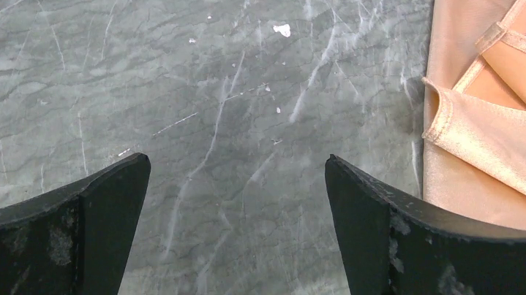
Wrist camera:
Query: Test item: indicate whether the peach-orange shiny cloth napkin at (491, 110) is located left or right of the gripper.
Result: Right.
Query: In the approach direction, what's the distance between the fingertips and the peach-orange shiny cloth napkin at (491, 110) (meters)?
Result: 0.049 meters.
